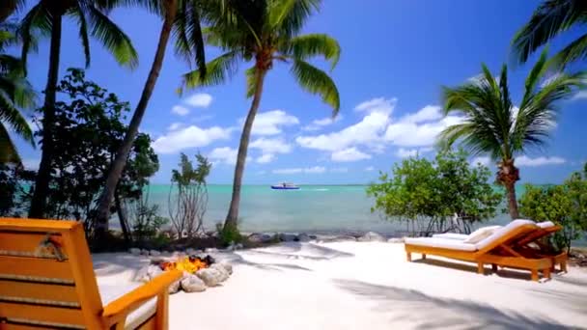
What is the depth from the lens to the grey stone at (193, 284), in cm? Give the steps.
Edge pixels: (180, 286), (206, 286)
Actual size parallel to the image plane ≈ 27.5 cm
Size in pixels = 206 − 180 = 26 px
Focal length ≈ 300 px
Depth = focal length × actual size ÷ size in pixels = 300 × 27.5 ÷ 26 = 317.3 cm
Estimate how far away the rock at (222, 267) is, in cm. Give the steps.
Edge pixels: (213, 264), (232, 273)
Actual size parallel to the image plane ≈ 26.6 cm
Size in pixels = √((232 − 213)² + (273 − 264)²) = 21 px
Depth = focal length × actual size ÷ size in pixels = 300 × 26.6 ÷ 21 = 380.0 cm
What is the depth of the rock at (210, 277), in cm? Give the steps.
Edge pixels: (195, 274), (221, 274)
Actual size parallel to the image plane ≈ 29.5 cm
Size in pixels = 221 − 195 = 26 px
Depth = focal length × actual size ÷ size in pixels = 300 × 29.5 ÷ 26 = 340.4 cm
